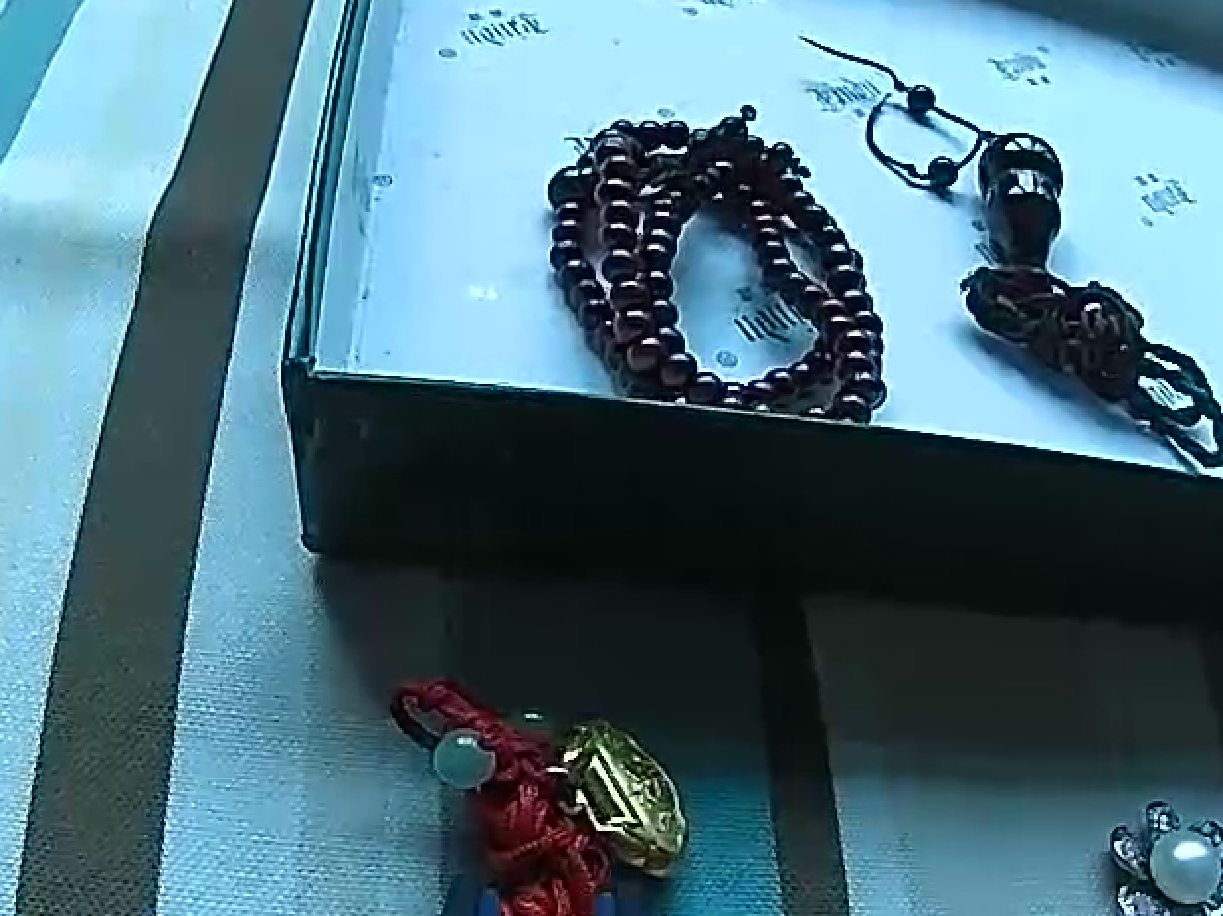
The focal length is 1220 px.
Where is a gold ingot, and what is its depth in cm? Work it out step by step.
Pixel: (620, 786)
Opposite edges: (571, 732), (676, 858)
Span in the image = sqrt((676 - 571)^2 + (858 - 732)^2) = 164 px
Actual span ≈ 1.9 cm
Distance = focal length * actual span / span in the image = 1220 * 1.9 / 164 = 14.1 cm
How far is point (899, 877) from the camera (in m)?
0.15
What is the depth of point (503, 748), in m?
0.14
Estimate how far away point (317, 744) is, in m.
0.15
